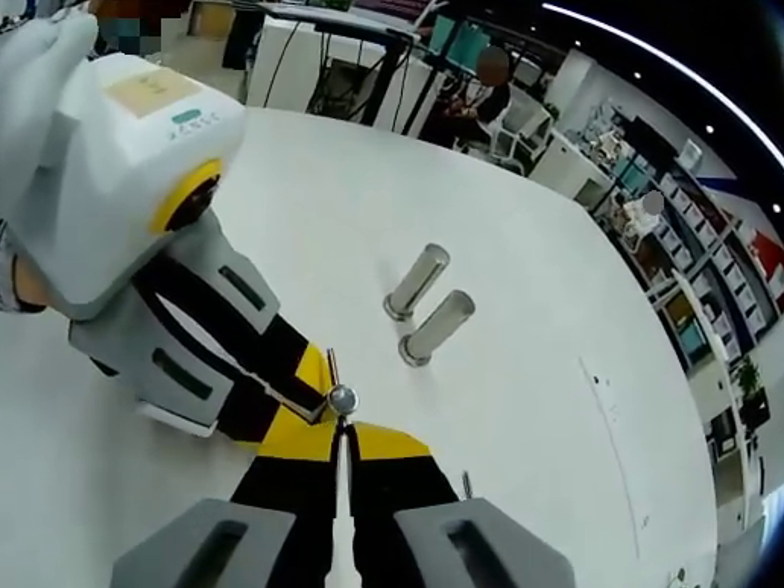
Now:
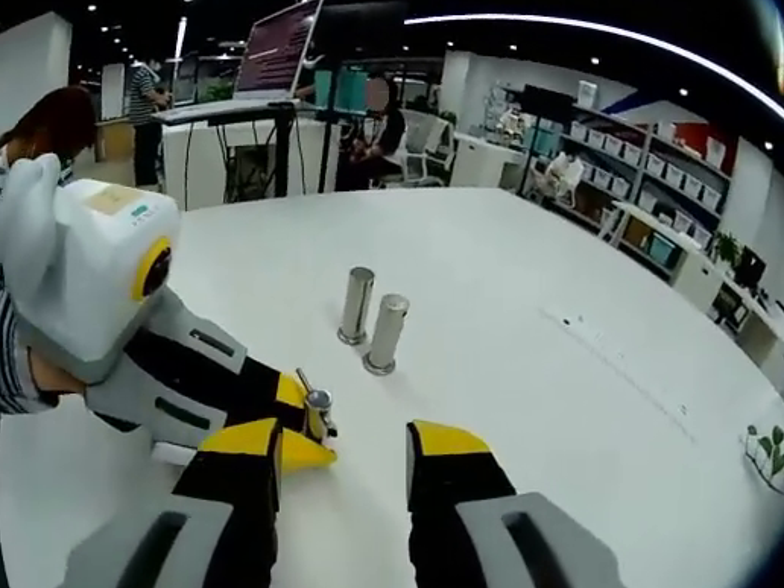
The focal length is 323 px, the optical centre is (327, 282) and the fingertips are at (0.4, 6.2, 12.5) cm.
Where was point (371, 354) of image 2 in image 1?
[410, 339]
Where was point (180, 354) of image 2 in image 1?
[200, 293]
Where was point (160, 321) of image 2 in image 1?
[186, 247]
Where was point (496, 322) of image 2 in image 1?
[537, 353]
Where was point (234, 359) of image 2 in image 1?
[262, 314]
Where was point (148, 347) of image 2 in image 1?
[162, 278]
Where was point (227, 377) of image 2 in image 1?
[247, 335]
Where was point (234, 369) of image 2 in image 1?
[258, 328]
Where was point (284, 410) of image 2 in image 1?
[299, 390]
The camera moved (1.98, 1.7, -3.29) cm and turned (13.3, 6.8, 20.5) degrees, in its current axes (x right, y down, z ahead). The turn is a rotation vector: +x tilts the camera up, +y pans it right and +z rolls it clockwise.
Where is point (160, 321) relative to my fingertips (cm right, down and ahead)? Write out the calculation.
In image 1: (186, 247)
Lens distortion: large, but it has little effect on this depth
Corrected for the turn = (186, 247) rotated by (-13.3, -6.8, -20.5) degrees = (145, 384)
Disparity in y = 384 - 321 = 63 px
Pixels from centre = 384 - 282 = 102 px
Depth = (focal length * move down - pixels from centre * move ahead) / disparity = (323 * 1.7 - 102 * (-3.29)) / 63 = (549.1 - (-335.58)) / 63 = 884.68 / 63 = 14.0 cm
Right of the camera ~ -8.1 cm
Down from the camera ~ 1.9 cm
From the fingertips = (right, down, depth) - fingertips = (-8.1, 1.9, 14.0) - (0.4, 6.2, 12.5) = (-8.5, -4.3, 1.5) cm
Would the fingertips close on that exact spot? no
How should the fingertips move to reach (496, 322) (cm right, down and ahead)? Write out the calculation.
In image 1: (537, 353)
Lens distortion: too large to triangulate
Depth by eye ~ 31.0 cm
Right of the camera ~ 18.1 cm
Down from the camera ~ 4.4 cm
From the fingertips = (right, down, depth) - fingertips = (18.1, 4.4, 31.0) - (0.4, 6.2, 12.5) = (17.7, -1.8, 18.5) cm
Would the fingertips close on that exact spot? no
